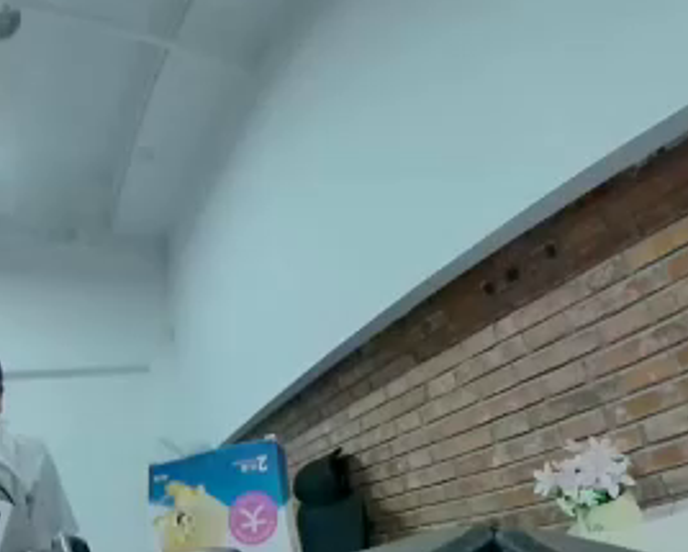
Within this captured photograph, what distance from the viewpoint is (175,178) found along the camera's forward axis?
3130mm

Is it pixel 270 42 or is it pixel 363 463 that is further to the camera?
pixel 270 42

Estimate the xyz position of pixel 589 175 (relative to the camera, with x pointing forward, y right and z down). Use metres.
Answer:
(0.670, 0.469, -0.221)

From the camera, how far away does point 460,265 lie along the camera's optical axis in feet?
3.039

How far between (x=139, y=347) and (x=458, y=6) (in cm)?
324.7

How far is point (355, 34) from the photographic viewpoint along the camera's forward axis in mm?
1455

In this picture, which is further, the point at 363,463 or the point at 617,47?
the point at 363,463

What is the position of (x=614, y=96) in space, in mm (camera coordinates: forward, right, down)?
(613, 490, -379)

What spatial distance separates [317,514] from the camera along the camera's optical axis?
1337 millimetres

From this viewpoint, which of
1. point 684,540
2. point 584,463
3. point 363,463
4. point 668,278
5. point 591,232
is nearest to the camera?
point 684,540

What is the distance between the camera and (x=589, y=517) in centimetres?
52.3

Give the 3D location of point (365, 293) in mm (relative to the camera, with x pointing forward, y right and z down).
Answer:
(1168, 62, 52)

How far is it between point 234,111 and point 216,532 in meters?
2.675

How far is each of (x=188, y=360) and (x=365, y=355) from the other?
6.435 ft

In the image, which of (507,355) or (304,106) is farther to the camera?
(304,106)

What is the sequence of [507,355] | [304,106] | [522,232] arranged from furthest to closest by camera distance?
[304,106]
[507,355]
[522,232]

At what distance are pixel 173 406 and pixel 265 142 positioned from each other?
215.9 centimetres

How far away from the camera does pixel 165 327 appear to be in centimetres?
339.2

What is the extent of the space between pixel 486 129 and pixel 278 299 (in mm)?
1081

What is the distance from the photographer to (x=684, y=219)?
0.578m

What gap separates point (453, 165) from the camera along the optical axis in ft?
3.088

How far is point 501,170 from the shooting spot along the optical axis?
81.6 cm

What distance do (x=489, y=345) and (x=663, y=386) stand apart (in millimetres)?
454
